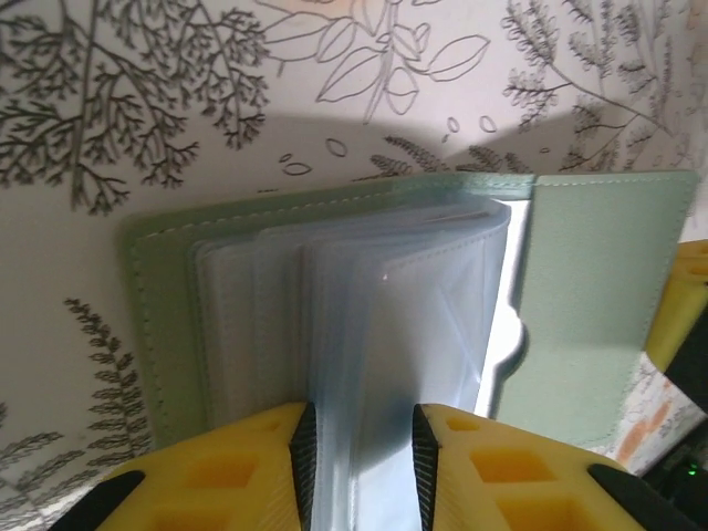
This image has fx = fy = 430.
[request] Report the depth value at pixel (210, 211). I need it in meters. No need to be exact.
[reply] 0.08
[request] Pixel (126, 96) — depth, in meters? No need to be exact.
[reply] 0.07
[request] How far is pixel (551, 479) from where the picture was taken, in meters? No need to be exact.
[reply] 0.06
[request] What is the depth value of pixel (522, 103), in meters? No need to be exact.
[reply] 0.12
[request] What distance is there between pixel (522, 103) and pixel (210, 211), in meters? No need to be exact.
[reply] 0.09
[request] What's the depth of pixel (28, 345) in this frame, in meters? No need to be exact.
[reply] 0.07
